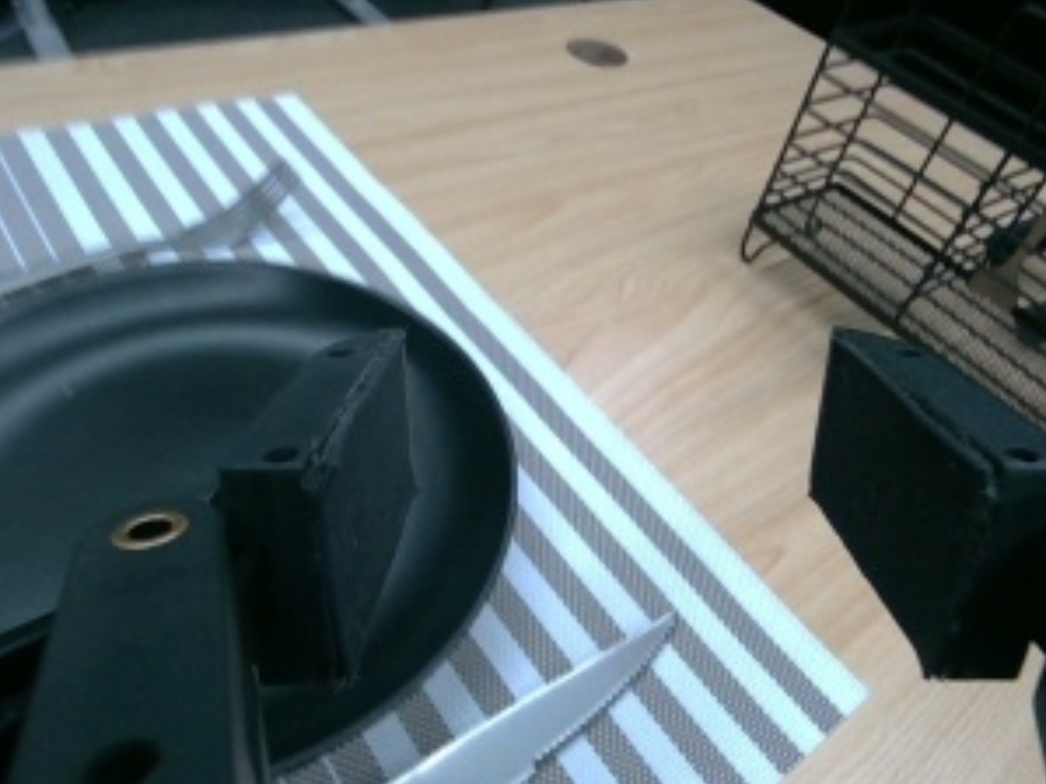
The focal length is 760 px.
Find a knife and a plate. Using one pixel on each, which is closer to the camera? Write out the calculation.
Knife: at (512, 736), depth ≈ 22.6 cm
Plate: at (54, 428), depth ≈ 27.3 cm
Compare the depths: 22.6 < 27.3
Closer to the camera: knife
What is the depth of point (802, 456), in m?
0.341
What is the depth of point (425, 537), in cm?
27.2
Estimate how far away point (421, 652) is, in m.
0.224
